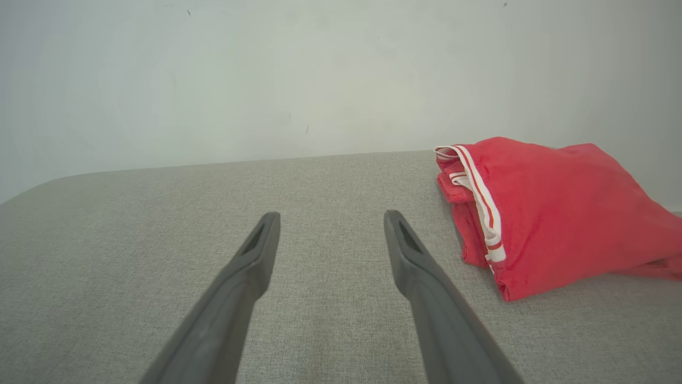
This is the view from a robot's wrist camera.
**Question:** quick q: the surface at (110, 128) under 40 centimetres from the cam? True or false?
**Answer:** false

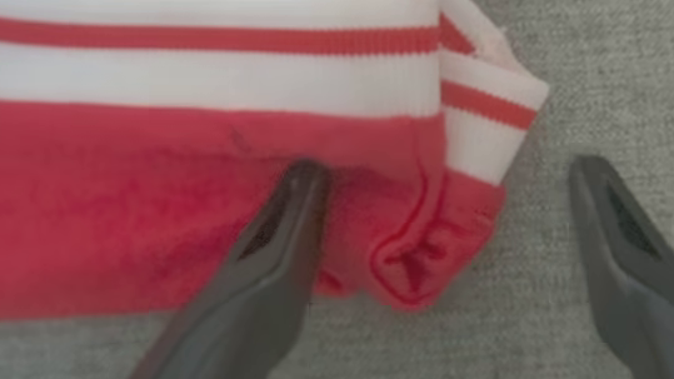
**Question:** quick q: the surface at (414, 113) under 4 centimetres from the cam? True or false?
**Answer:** false

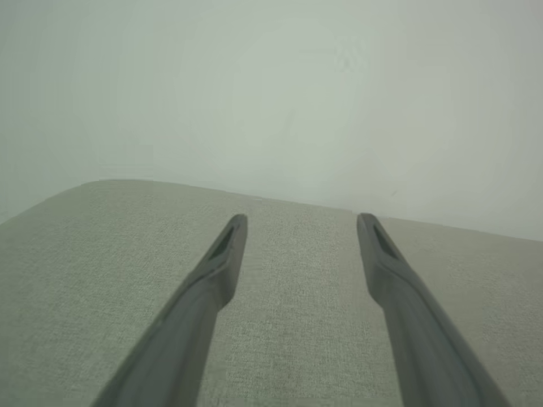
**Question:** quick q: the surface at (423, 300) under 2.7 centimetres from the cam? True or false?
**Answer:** false

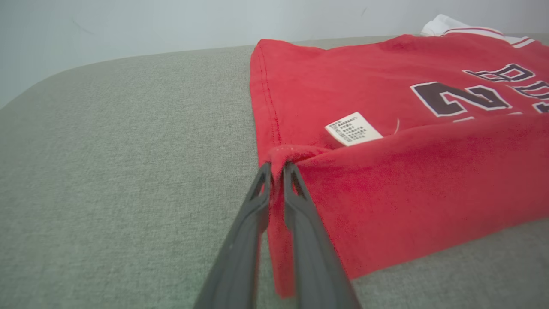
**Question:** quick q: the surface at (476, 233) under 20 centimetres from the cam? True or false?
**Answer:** true

